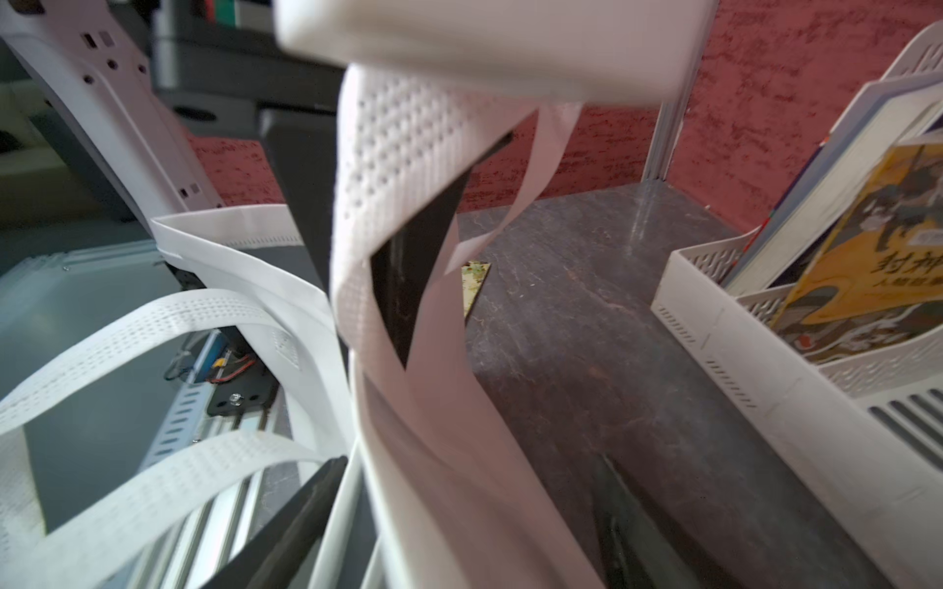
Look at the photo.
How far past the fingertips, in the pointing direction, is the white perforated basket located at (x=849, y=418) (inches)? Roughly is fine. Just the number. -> 5
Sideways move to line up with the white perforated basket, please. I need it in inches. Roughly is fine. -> right by 11
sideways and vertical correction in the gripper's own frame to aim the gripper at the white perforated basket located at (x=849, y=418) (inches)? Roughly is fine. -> right by 11 and down by 4
